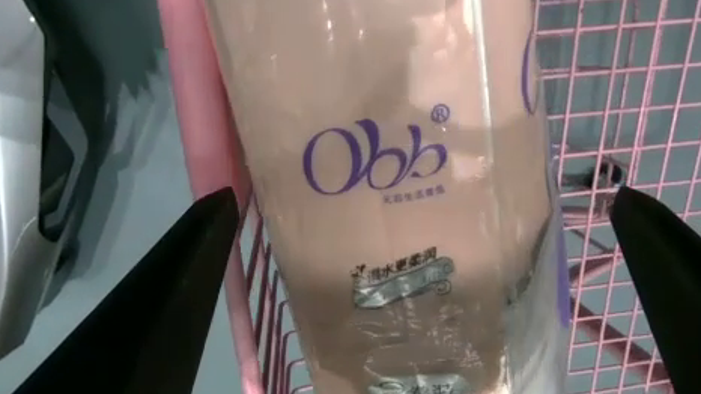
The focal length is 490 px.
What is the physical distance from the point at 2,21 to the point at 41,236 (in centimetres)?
21.0

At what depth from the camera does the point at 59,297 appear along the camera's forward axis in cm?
62.7

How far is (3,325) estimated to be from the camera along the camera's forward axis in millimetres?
544

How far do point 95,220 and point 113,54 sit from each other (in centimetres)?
19.1

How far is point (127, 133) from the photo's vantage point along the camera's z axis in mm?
540

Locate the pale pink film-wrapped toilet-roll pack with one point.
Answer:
[385,178]

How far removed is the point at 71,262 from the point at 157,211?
5.04 inches

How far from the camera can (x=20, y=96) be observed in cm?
44.3

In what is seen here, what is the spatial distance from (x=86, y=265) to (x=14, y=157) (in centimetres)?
18.9

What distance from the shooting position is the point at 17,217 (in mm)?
488

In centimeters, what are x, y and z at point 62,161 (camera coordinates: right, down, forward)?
(-27.1, -3.3, 48.4)

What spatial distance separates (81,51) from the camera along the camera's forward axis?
0.51m

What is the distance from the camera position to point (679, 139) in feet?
1.76

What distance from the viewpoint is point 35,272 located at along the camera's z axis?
1.767 ft

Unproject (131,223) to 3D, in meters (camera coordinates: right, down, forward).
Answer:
(-0.253, 0.031, 0.587)
